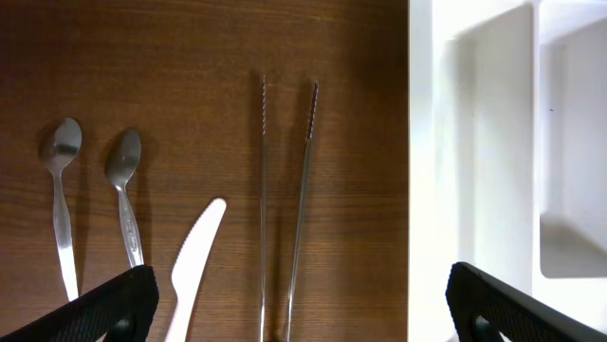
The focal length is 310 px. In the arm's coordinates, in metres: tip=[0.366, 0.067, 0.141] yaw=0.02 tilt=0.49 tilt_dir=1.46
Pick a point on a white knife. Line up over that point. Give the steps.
White knife: at (193, 256)
Going straight down, the gripper lands at: (288, 220)
Gap right in the picture ≈ -0.074 m
Gap up in the picture ≈ -0.029 m
Picture right, in the arm's axes = (cos(yaw), sin(yaw)) = (cos(0.02), sin(0.02)) = (1.000, 0.020)
Picture up, in the arm's axes = (-sin(yaw), cos(yaw)) = (-0.020, 1.000)
Move = gap right · picture right + gap up · picture up = -0.074 · (1.000, 0.020) + (-0.029) · (-0.020, 1.000) = (-0.073, -0.030) m
Goal = tip + move = (0.366, 0.067) + (-0.073, -0.030) = (0.293, 0.037) m
Distance to move = √((-0.073)² + (-0.030)²) = 0.079 m
Already lined up (within 0.02 m)? 0.079 ≥ 0.02, so no
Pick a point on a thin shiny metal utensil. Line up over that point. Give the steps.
Thin shiny metal utensil: at (60, 150)
Going straight down, the gripper lands at: (288, 220)
Gap right in the picture ≈ -0.173 m
Gap up in the picture ≈ 0.051 m
Picture right, in the arm's axes = (cos(yaw), sin(yaw)) = (cos(0.02), sin(0.02)) = (1.000, 0.020)
Picture up, in the arm's axes = (-sin(yaw), cos(yaw)) = (-0.020, 1.000)
Move = gap right · picture right + gap up · picture up = -0.173 · (1.000, 0.020) + 0.051 · (-0.020, 1.000) = (-0.174, 0.048) m
Goal = tip + move = (0.366, 0.067) + (-0.174, 0.048) = (0.192, 0.115) m
Distance to move = √((-0.174)² + 0.048²) = 0.180 m
Already lined up (within 0.02 m)? 0.180 ≥ 0.02, so no
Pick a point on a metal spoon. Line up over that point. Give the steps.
Metal spoon: at (123, 161)
Going straight down, the gripper lands at: (288, 220)
Gap right in the picture ≈ -0.126 m
Gap up in the picture ≈ 0.045 m
Picture right, in the arm's axes = (cos(yaw), sin(yaw)) = (cos(0.02), sin(0.02)) = (1.000, 0.020)
Picture up, in the arm's axes = (-sin(yaw), cos(yaw)) = (-0.020, 1.000)
Move = gap right · picture right + gap up · picture up = -0.126 · (1.000, 0.020) + 0.045 · (-0.020, 1.000) = (-0.127, 0.042) m
Goal = tip + move = (0.366, 0.067) + (-0.127, 0.042) = (0.239, 0.109) m
Distance to move = √((-0.127)² + 0.042²) = 0.134 m
Already lined up (within 0.02 m)? 0.134 ≥ 0.02, so no
